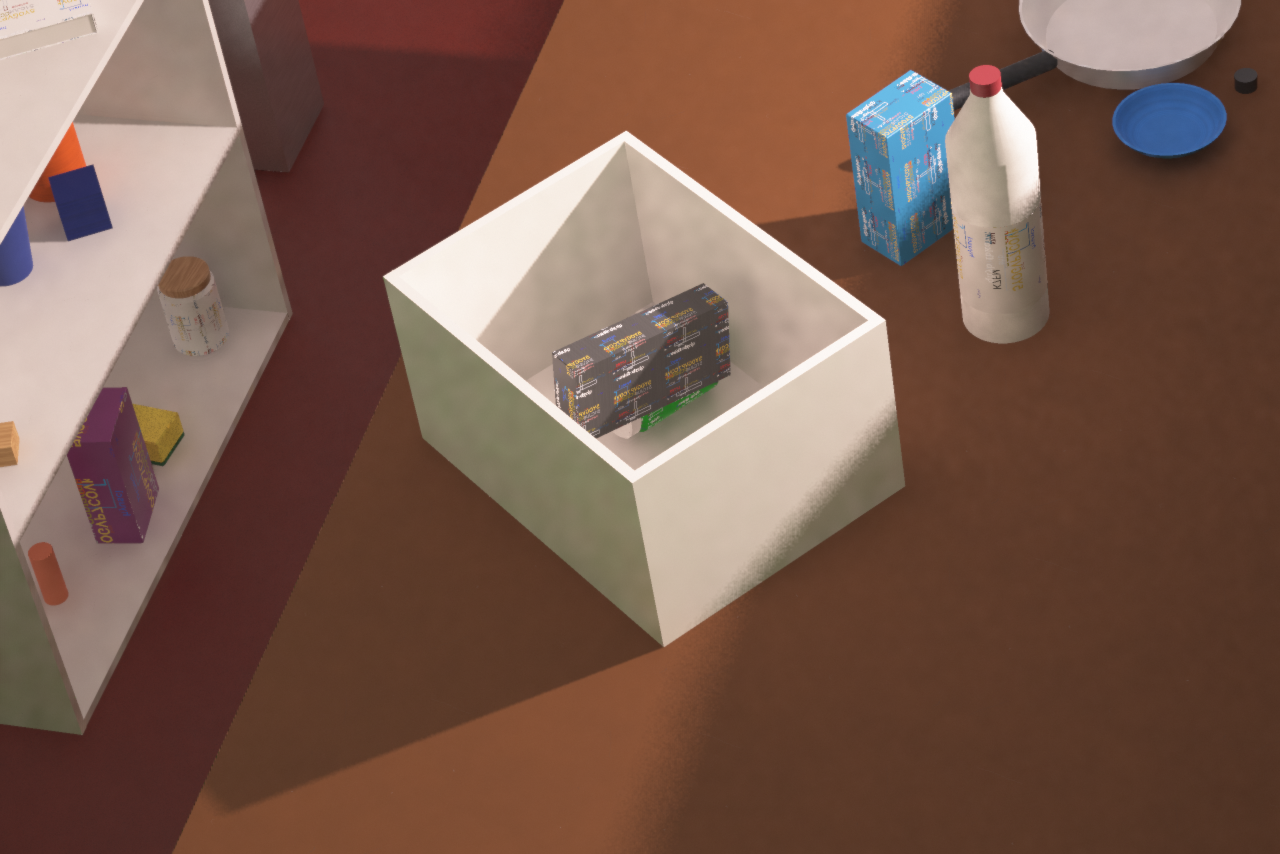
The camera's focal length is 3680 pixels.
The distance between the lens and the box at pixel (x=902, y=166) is 373 centimetres.
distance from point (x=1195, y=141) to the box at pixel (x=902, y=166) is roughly 36 centimetres
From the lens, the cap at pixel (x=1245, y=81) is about 392 centimetres away.
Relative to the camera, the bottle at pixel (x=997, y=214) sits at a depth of 358 centimetres.
